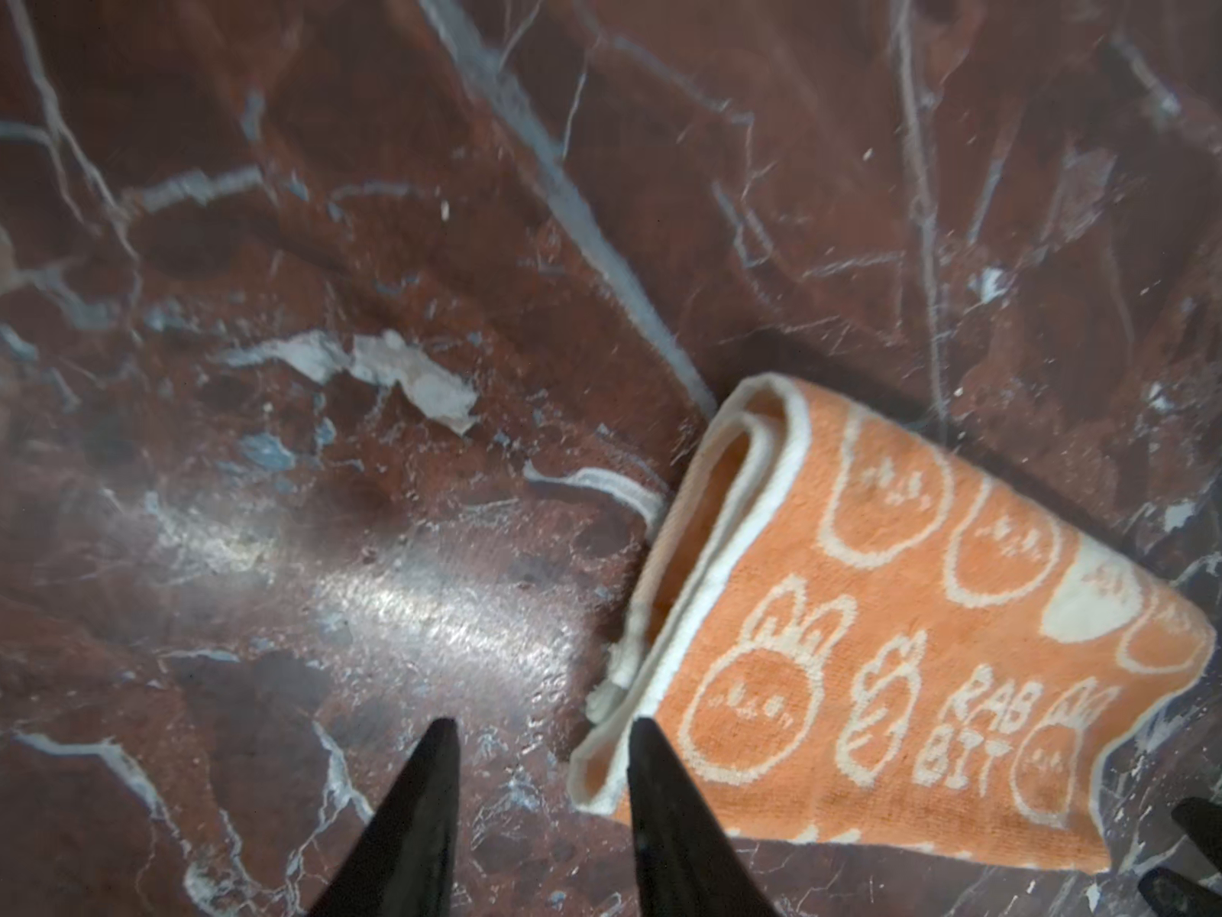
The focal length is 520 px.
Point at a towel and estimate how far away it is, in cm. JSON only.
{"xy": [896, 660], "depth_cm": 17.2}
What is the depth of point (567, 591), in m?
0.150
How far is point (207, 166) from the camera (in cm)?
10.2
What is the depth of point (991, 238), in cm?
16.2
